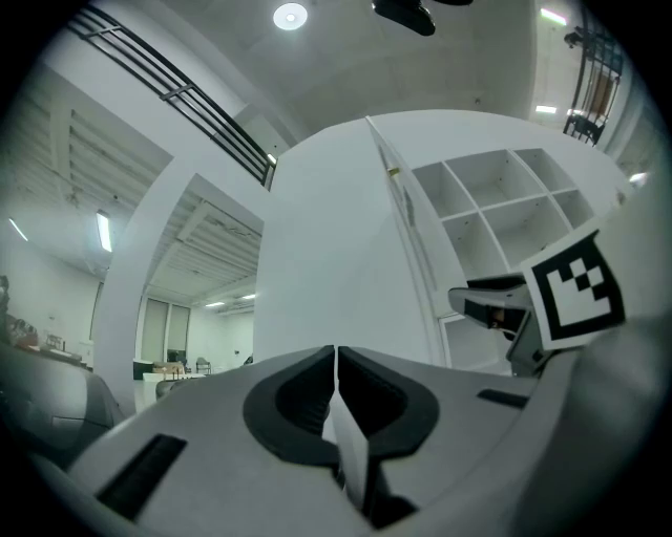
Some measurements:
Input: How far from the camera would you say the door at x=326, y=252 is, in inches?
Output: 39.9 in.
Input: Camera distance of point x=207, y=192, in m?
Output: 1.072 m.
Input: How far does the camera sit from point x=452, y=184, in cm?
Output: 57.5 cm.
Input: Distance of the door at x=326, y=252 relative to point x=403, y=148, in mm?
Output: 1058 mm.
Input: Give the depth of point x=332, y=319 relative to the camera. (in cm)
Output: 83.6 cm.
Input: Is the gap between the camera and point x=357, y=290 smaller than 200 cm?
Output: Yes.
